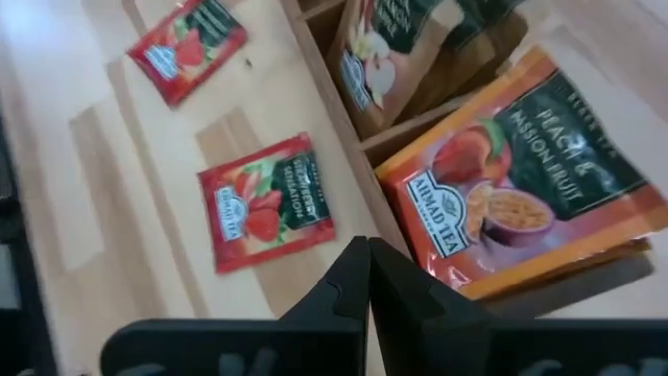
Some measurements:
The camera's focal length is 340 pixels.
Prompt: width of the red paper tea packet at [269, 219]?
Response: approx. 69 mm

